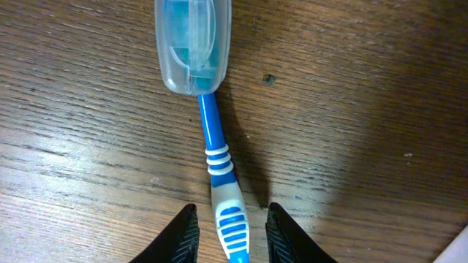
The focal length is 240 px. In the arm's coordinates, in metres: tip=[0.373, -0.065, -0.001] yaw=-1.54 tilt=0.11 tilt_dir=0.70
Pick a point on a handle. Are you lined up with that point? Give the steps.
Handle: at (233, 230)
Spot straight below the gripper: (232, 215)
Gap right in the picture ≈ 0.001 m
Gap up in the picture ≈ -0.004 m
Picture right, in the arm's axes = (cos(yaw), sin(yaw)) = (cos(-1.54), sin(-1.54)) = (0.031, -1.000)
Picture up, in the arm's axes = (-sin(yaw), cos(yaw)) = (1.000, 0.031)
Move = gap right × picture right + gap up × picture up = 0.001 × (0.031, -1.000) + (-0.004) × (1.000, 0.031) = (-0.004, -0.001) m
New position = tip + move = (0.373, -0.065) + (-0.004, -0.001) = (0.369, -0.066) m
Length of the move = √((-0.004)² + (-0.001)²) = 0.004 m
Lined up (within 0.02 m)? 0.004 < 0.02, so yes
